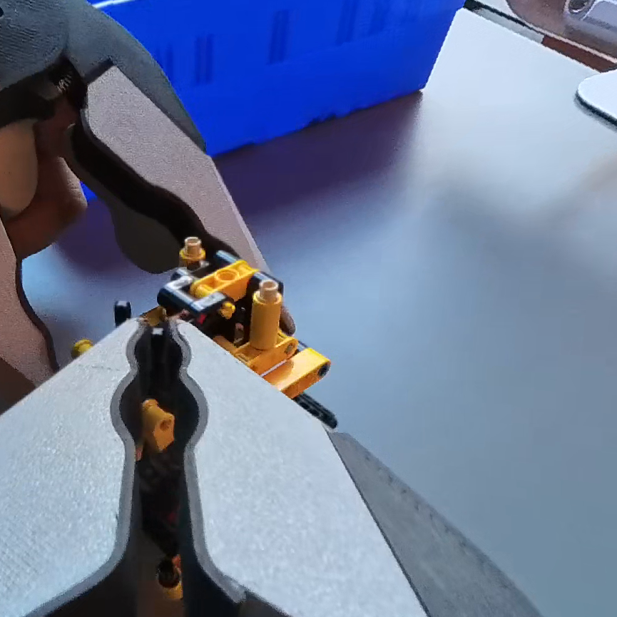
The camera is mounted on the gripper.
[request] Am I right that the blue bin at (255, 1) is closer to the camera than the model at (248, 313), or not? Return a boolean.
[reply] false
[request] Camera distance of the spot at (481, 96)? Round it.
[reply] approx. 18 inches
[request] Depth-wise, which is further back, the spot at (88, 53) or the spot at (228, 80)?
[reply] the spot at (228, 80)
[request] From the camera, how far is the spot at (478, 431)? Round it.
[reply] approx. 10 inches
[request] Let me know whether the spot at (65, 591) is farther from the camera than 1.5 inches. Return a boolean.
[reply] true
